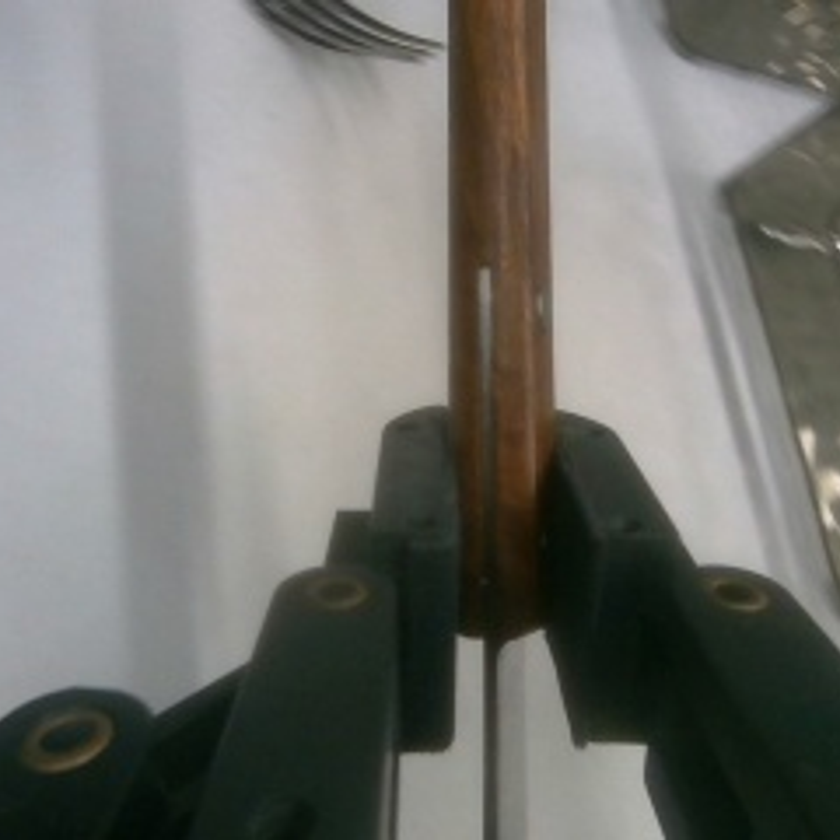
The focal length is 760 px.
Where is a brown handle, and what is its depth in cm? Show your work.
Location: (491, 75)
Opposite edges: (452, 320), (546, 319)
Apparent size = sqrt((546 - 452)^2 + (320 - 319)^2) = 94 px
Physical size: about 1.1 cm
Distance = focal length * physical size / apparent size = 760 * 1.1 / 94 = 8.9 cm
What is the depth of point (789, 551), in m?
0.222
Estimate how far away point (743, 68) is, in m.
0.281
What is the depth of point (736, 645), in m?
0.062
